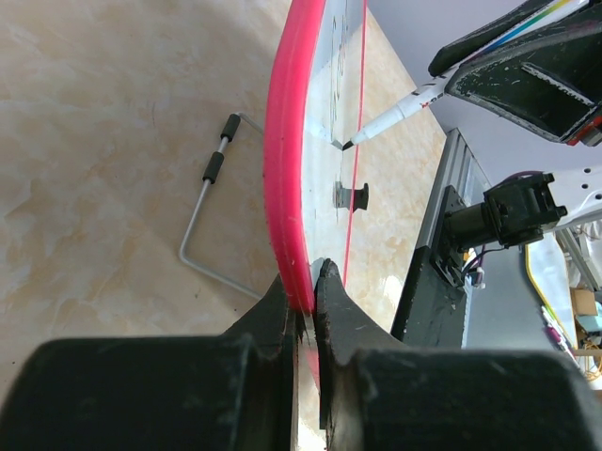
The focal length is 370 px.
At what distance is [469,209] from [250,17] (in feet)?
1.295

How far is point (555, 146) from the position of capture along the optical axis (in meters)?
0.722

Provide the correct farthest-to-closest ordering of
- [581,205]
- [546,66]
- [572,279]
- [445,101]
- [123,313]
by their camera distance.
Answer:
1. [572,279]
2. [445,101]
3. [581,205]
4. [123,313]
5. [546,66]

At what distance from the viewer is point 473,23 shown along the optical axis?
0.652 meters

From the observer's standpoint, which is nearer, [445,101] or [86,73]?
[86,73]

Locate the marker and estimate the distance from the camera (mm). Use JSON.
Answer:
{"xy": [395, 115], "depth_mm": 190}

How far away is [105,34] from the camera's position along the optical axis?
258 millimetres

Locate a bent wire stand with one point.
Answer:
(213, 168)

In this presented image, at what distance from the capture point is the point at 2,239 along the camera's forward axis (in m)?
0.183

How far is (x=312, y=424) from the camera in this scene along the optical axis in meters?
0.289

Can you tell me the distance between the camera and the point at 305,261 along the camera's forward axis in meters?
0.089

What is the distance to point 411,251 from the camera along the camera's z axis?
19.23 inches

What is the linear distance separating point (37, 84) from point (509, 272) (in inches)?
31.35

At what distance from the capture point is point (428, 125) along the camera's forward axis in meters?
0.685

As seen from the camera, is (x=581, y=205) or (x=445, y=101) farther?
(x=445, y=101)

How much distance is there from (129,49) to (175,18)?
65mm

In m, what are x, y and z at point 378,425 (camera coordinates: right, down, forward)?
(0.006, 0.016, 0.030)

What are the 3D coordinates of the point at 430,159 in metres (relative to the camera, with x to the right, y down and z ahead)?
(0.217, -0.117, 0.640)

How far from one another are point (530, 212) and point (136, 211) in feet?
1.516
